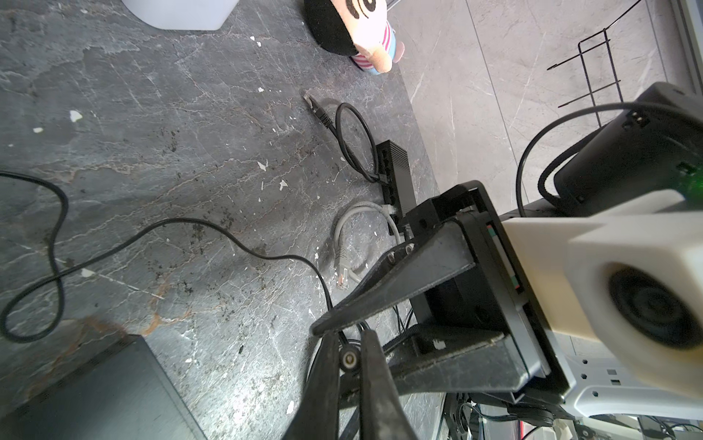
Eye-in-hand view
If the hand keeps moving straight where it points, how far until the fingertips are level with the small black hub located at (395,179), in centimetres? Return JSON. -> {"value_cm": 29.2}
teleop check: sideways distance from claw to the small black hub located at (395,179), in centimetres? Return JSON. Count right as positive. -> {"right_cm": 7.3}
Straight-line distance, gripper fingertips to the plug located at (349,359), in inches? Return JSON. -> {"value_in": 0.5}
